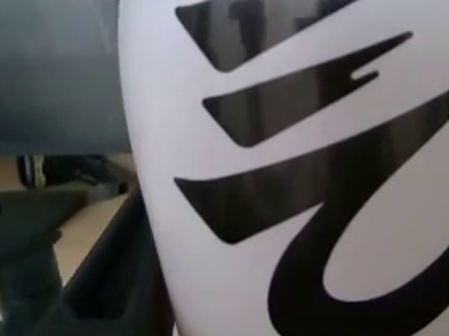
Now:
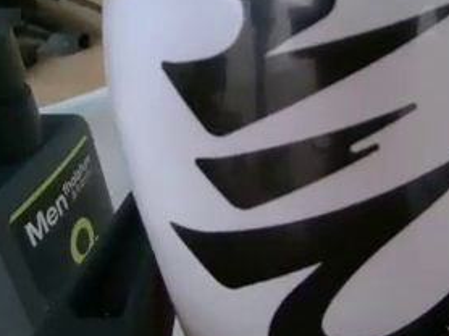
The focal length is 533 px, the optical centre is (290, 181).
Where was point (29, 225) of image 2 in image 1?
out of view
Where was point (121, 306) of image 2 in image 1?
on the gripper
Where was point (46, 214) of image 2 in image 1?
out of view
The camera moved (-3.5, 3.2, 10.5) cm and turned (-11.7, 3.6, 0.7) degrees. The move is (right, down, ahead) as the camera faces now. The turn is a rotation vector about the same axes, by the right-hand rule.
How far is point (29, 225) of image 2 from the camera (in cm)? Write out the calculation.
In image 1: out of view, so can't triangulate
Depth by eye ≈ 14.4 cm
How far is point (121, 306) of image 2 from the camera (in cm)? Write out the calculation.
In image 1: it moves with the camera, so can't triangulate
Depth by eye ≈ 8.7 cm
